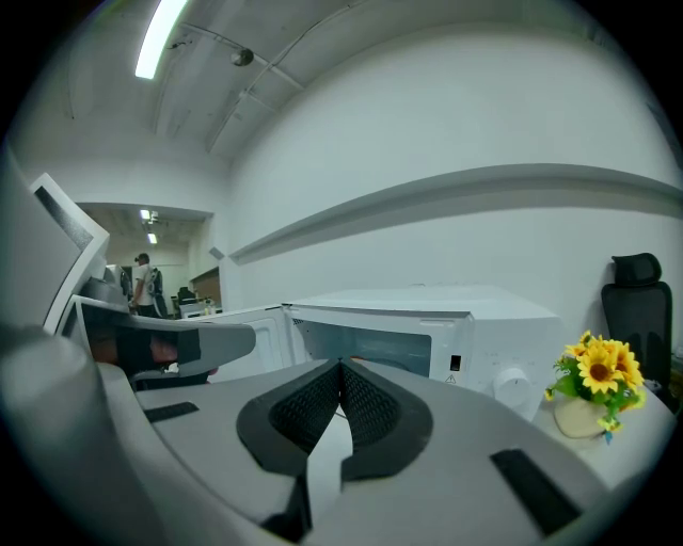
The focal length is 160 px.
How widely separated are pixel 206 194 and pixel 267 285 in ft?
5.54

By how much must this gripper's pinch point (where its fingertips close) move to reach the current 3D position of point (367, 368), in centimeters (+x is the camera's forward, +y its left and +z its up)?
(-1.6, -2.3, -0.4)

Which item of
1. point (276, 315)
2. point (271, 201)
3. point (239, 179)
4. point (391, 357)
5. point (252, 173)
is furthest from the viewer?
point (239, 179)

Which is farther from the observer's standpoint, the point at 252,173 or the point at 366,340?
the point at 252,173

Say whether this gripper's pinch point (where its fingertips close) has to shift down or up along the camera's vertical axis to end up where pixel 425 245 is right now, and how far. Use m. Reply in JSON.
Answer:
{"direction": "up", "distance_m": 0.218}

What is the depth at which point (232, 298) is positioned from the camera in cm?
205.1

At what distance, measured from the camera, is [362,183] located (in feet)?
2.73

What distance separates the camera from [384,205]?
933 mm

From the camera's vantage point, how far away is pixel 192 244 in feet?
11.33

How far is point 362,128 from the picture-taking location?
79.8 centimetres

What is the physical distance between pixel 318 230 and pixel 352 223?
0.31 meters

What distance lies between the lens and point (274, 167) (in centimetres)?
131.5

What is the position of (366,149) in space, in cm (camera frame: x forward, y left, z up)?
(79.8, -14.5, 73.8)

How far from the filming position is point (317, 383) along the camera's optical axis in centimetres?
8.0

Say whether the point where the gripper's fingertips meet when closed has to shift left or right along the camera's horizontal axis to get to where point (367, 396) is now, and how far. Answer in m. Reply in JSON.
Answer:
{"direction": "right", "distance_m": 0.021}

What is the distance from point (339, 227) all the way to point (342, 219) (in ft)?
0.21

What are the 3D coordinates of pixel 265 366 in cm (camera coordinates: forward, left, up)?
(30.0, 16.4, -19.4)

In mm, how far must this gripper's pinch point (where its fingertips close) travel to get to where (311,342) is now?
328

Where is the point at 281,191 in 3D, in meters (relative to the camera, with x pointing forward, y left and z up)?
(1.253, 0.523, 0.730)

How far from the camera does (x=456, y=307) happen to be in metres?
0.16

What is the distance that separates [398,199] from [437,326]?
899 millimetres

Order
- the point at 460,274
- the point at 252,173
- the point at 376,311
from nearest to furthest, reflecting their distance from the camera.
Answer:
the point at 376,311 < the point at 460,274 < the point at 252,173

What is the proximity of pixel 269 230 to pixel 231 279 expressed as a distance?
1.26 meters

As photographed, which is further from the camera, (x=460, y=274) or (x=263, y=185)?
(x=263, y=185)

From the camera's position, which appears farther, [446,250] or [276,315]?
[446,250]

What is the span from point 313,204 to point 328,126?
24.96 inches

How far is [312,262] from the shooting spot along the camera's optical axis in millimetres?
1296
